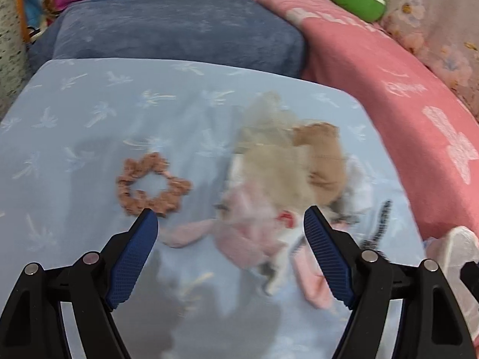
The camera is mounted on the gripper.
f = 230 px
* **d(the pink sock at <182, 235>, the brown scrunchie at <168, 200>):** 4.4 cm
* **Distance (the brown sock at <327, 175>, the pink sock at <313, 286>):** 11.0 cm
